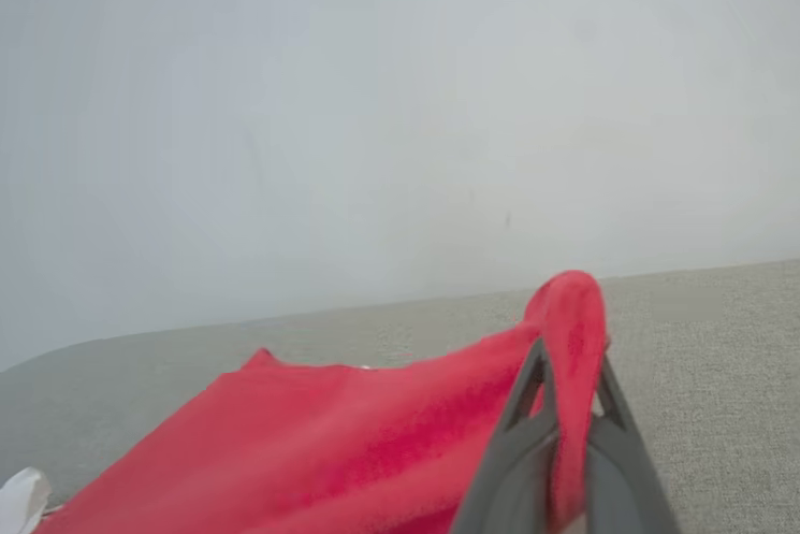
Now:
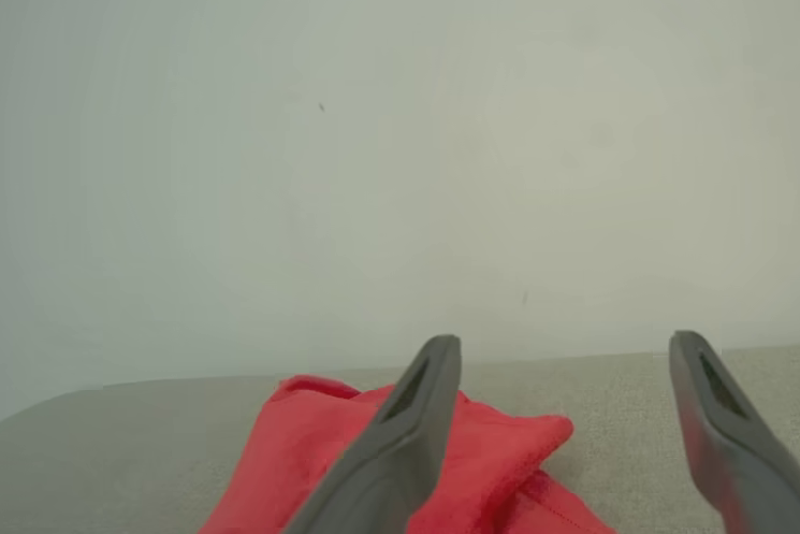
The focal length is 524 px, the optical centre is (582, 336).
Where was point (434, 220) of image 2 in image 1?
[399, 145]
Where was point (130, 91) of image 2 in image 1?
[59, 23]
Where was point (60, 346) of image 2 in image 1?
[34, 306]
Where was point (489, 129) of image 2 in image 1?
[449, 36]
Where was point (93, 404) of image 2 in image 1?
[62, 361]
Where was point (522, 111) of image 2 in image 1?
[484, 12]
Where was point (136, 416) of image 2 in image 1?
[103, 370]
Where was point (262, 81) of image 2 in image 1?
out of view
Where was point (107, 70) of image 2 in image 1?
[32, 1]
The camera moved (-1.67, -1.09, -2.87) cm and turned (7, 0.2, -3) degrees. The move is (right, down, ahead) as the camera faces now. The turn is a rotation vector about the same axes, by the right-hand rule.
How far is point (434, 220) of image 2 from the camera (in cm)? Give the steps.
Match in image 1: (399, 145)
Lens distortion: small
With the camera's turn undone = (399, 145) rotated by (-7, -0.2, 3) degrees = (412, 206)
Shift in x = 412 - 434 = -22 px
Pixels from centre = 412 - 582 = -170 px
Depth = (focal length × move right - pixels from centre × move ahead) / shift = (524 × (-1.67) - (-170) × (-2.87)) / (-22) = (-875.08 - 487.9) / (-22) = -1362.98 / (-22) = 62.0 cm
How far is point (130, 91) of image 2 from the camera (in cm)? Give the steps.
Match in image 1: (59, 23)
Lens distortion: too large to triangulate
Estimated depth ≈ 60.6 cm
